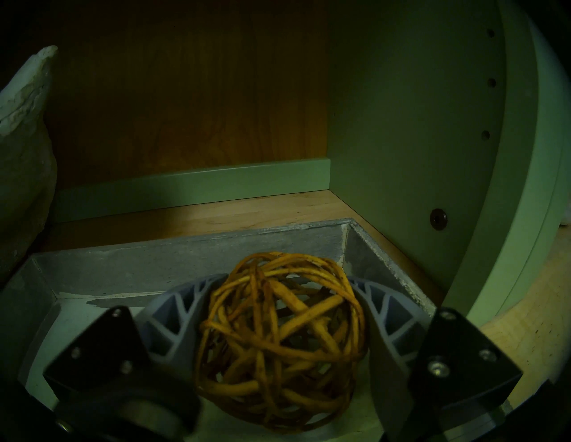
which one closer to camera, point x=455, y=54 or point x=100, y=104?
point x=455, y=54

Let me check the distance from point x=160, y=333 to point x=408, y=338.
approximately 3.4 inches

Which is farther from the spot the photo was taken from, point x=197, y=360 or point x=348, y=168?
point x=348, y=168

how far away is point x=408, y=338 from the camera in this shot
approximately 2.7 inches

Next, the distance between point x=197, y=360 and point x=348, y=168.
approximately 11.0 inches

